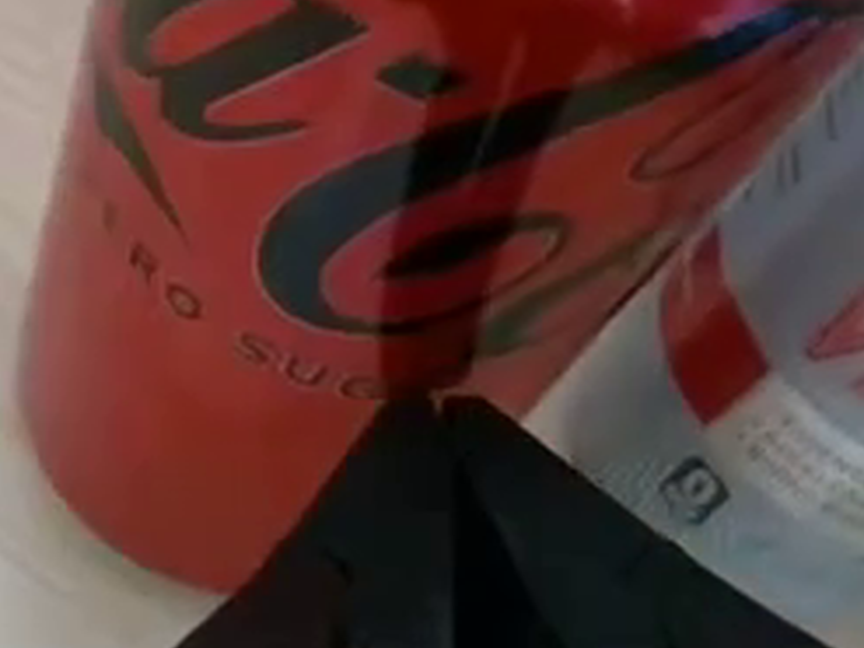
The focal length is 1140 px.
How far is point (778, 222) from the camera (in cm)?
14.5
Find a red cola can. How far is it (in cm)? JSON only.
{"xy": [421, 71], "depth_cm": 8.3}
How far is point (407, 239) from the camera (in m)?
0.096
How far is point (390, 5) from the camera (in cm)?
8.0
